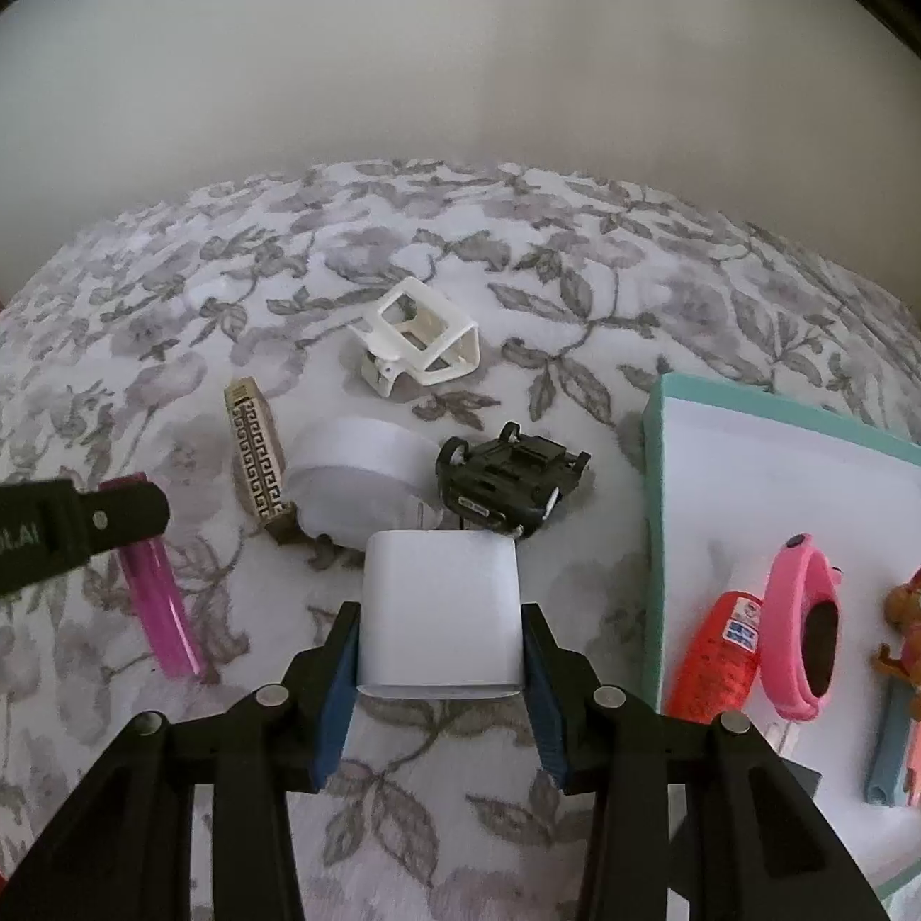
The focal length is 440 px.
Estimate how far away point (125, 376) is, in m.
0.232
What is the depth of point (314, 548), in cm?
16.5
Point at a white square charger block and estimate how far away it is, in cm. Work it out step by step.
Pixel: (441, 599)
Opposite edges: (361, 614), (520, 614)
Apparent size = 520 − 361 = 159 px
Physical size ≈ 3.9 cm
Distance = focal length × physical size ÷ apparent size = 440 × 3.9 ÷ 159 = 10.8 cm
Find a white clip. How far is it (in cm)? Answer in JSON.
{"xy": [413, 350], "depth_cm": 17.8}
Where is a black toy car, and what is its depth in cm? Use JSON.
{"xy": [504, 484], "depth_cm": 11.4}
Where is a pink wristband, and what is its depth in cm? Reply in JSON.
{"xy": [799, 606], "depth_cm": 10.1}
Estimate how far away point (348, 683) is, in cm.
9.1
